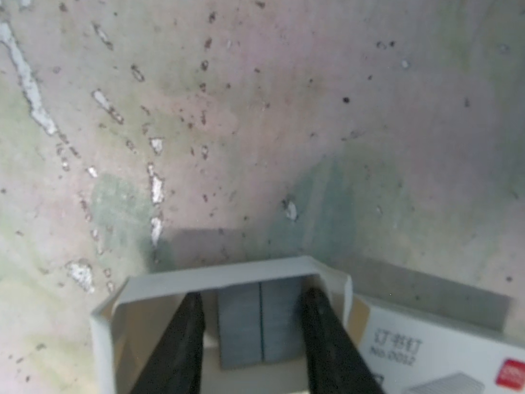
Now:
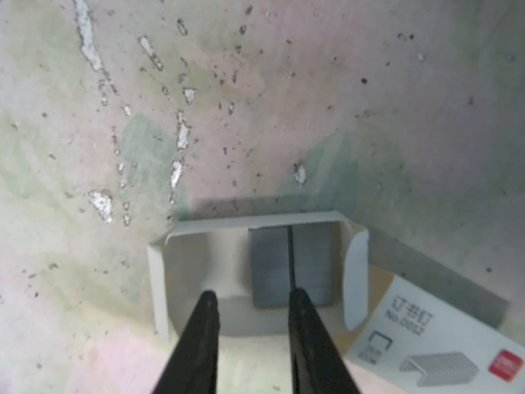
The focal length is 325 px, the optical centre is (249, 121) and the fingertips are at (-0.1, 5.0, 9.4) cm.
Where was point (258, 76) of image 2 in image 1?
[229, 113]
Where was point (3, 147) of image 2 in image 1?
out of view
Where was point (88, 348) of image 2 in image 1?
out of view
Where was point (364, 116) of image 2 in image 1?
[351, 137]
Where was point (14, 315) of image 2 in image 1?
out of view
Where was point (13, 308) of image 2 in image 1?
out of view
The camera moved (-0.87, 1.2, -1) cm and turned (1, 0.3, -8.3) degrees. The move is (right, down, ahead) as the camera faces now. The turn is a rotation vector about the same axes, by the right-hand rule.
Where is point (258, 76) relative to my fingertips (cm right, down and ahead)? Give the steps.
Match in image 1: (229, 113)
Lens distortion: small
Corrected for the turn = (229, 113) rotated by (-1, -0.3, 8.3) degrees = (228, 116)
Shift in y = 116 - 76 = 40 px
Pixels from centre = 116 - 121 = -5 px
Depth = (focal length * move down - pixels from centre * move ahead) / shift = (325 * 1.2 - (-5) * (-1)) / 40 = (390 - 5) / 40 = 385 / 40 = 9.6 cm
Right of the camera = (x - centre x) * depth / focal length = (258 - 249) * 9.6 / 325 = 0.3 cm
Down from the camera = (y - centre y) * depth / focal length = (76 - 121) * 9.6 / 325 = -1.3 cm
From the fingertips = (right, down, depth) - fingertips = (0.3, -1.3, 9.6) - (-0.1, 5.0, 9.4) = (0.4, -6.3, 0.2) cm
Between the fingers? no
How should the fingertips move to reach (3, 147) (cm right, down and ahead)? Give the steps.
Match in image 1: out of view, so can't triangulate
Depth by eye: about 10.7 cm
Right of the camera = (x - centre x) * depth / focal length = (3 - 249) * 10.7 / 325 = -8.1 cm
Down from the camera = (y - centre y) * depth / focal length = (147 - 121) * 10.7 / 325 = 0.9 cm
From the fingertips = (right, down, depth) - fingertips = (-8.1, 0.9, 10.7) - (-0.1, 5.0, 9.4) = (-8.0, -4.1, 1.3) cm
Between the fingers? no
